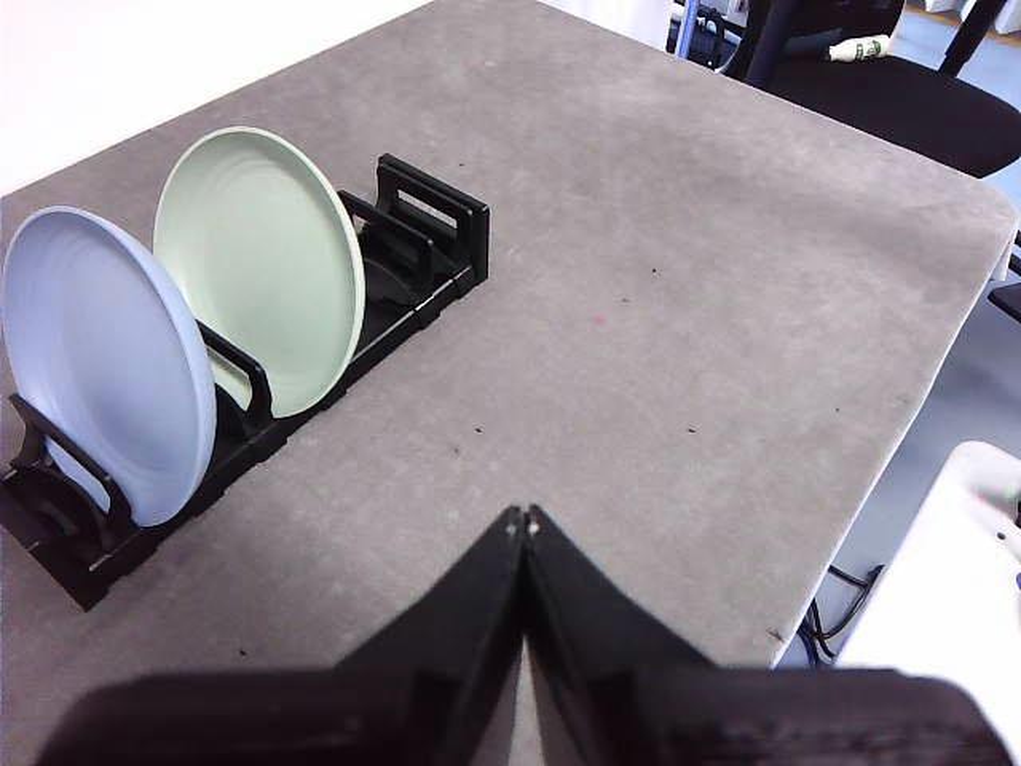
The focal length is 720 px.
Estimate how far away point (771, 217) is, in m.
0.74
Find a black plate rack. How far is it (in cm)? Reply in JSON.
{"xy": [423, 238], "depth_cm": 57.6}
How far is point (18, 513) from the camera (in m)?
0.42
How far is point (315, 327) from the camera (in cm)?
51.4
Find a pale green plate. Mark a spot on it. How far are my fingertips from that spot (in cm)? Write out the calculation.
Where the fingertips would meet: at (521, 530), depth ≈ 13.3 cm
Pale green plate: at (252, 238), depth ≈ 52.2 cm
Forward = object depth − fingertip depth = 52.2 − 13.3 = 38.9 cm
Right of the fingertips ≈ -19.3 cm
Down from the fingertips ≈ -13.1 cm
Distance = √(forward² + right² + down²) = √(38.9² + (-19.3)² + (-13.1)²) = 45.4 cm
